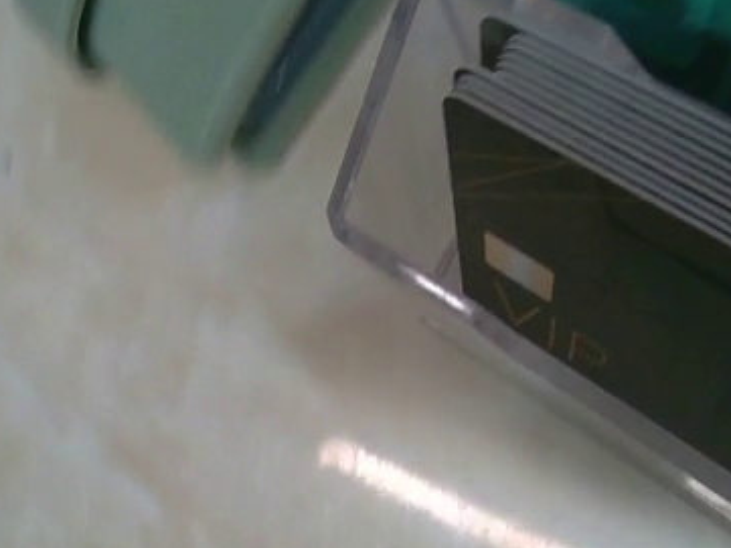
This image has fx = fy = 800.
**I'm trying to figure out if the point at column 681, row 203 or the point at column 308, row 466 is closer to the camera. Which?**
The point at column 681, row 203

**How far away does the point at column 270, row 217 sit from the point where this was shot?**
16.3 centimetres

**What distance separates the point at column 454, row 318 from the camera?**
14.2 centimetres

